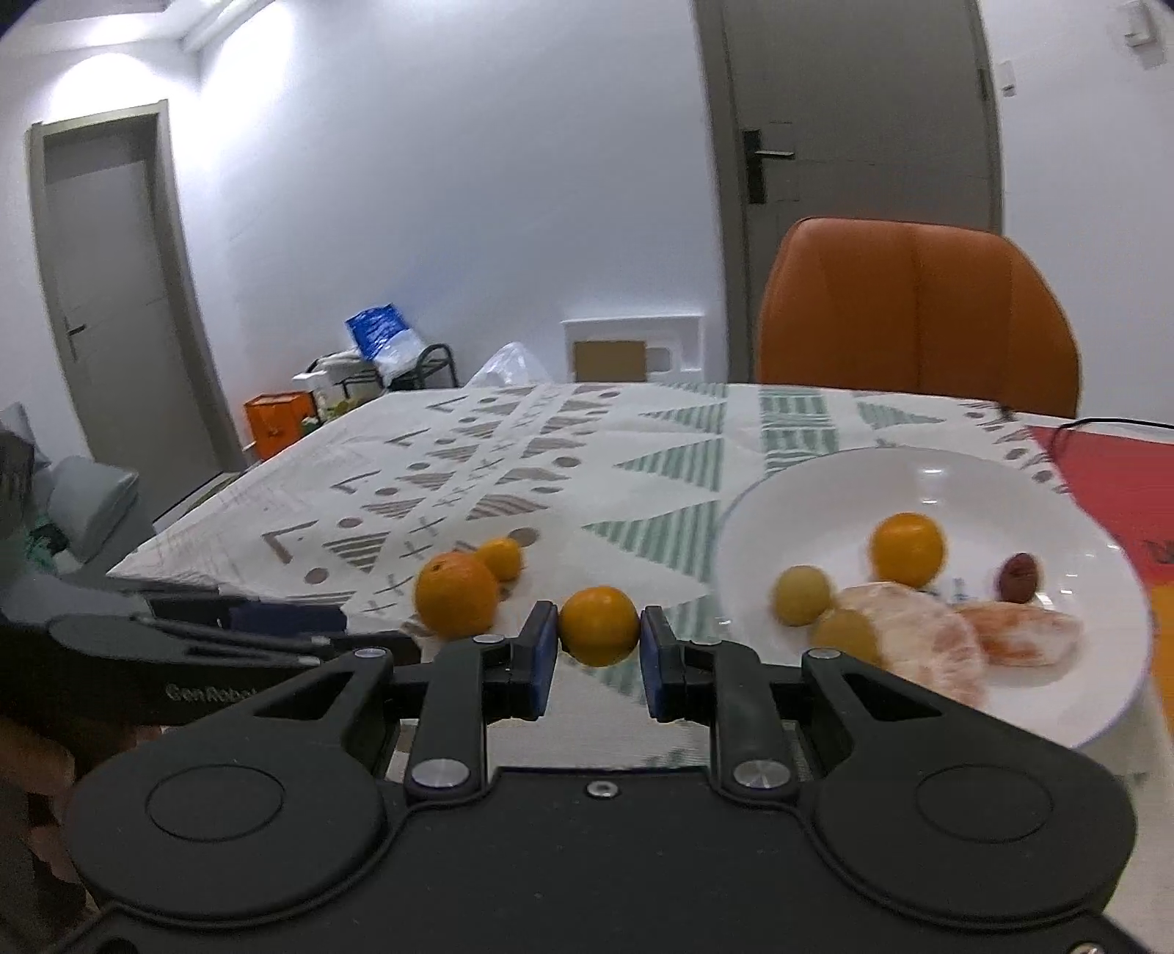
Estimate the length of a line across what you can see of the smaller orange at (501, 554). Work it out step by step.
True span ≈ 2.4 cm
Endpoints: (489, 541), (520, 574)
Apparent span = √((520 − 489)² + (574 − 541)²) = 45 px
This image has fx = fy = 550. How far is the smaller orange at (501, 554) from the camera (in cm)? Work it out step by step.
Distance = focal length × true span ÷ apparent span = 550 × 2.4 ÷ 45 = 29.3 cm
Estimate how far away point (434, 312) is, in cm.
191.6
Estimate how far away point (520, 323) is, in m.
1.837
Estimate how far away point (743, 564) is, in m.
0.230
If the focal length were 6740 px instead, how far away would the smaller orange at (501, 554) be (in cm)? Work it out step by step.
Distance = focal length × true span ÷ apparent span = 6740 × 2.4 ÷ 45 = 359.5 cm
